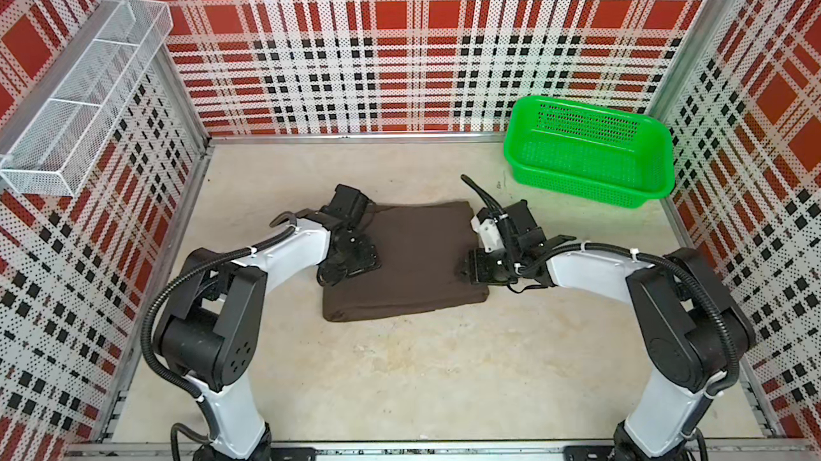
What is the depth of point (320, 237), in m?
0.68
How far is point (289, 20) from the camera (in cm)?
103.3
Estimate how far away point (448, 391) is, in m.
0.84
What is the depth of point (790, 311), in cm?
81.2
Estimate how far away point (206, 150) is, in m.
1.27
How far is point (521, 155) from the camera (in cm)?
120.5
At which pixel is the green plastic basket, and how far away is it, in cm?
(610, 155), 119.5 cm
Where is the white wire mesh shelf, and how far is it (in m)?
(56, 153), 0.702 m
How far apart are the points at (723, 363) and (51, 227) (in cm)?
95.1
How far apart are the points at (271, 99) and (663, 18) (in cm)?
94.3
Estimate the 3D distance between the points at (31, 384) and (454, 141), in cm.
100.7
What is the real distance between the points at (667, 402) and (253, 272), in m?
0.51
